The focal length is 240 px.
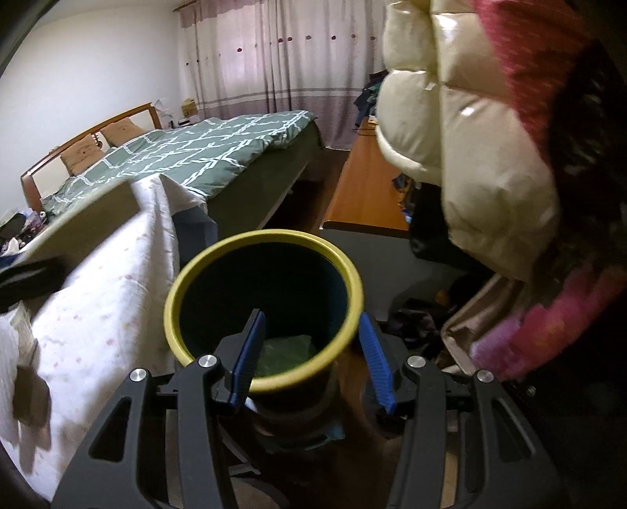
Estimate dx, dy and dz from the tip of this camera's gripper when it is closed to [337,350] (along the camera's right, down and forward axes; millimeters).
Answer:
(23, 49, 77)

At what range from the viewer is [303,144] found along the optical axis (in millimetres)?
1666

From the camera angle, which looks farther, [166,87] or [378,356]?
[166,87]

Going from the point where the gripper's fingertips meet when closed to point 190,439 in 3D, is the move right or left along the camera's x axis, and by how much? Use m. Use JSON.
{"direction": "left", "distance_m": 0.031}

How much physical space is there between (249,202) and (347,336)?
96.4 cm

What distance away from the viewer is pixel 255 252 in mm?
356

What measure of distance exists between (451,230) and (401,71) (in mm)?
187

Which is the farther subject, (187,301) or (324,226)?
(324,226)

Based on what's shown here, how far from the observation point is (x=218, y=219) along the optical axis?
87.2 centimetres

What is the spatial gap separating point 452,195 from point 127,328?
1.012 ft

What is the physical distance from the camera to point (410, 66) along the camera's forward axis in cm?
17.8

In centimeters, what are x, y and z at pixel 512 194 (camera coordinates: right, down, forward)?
(12.7, -3.9, 10.8)

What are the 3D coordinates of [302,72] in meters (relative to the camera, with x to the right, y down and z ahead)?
(-0.098, -2.108, 2.174)

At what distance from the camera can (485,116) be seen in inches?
4.34

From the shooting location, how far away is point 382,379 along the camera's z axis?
74 millimetres

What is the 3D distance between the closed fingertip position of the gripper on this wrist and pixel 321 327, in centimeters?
27.8

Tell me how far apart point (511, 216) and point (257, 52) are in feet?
10.539

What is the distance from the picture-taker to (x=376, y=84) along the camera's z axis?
163.6 centimetres

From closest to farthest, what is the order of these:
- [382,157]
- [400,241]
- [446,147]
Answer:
[446,147] → [400,241] → [382,157]

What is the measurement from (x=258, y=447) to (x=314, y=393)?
49.9 cm

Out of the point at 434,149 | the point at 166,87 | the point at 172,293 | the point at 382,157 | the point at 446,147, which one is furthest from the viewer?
the point at 166,87

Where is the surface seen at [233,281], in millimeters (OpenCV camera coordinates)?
(-121, 39, 359)

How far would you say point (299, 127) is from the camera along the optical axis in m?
1.571

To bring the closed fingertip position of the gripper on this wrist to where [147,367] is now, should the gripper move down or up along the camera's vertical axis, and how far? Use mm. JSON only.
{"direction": "down", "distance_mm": 74}

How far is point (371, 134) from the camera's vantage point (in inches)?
49.01

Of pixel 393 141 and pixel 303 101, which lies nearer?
pixel 393 141

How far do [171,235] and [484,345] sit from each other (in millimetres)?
470
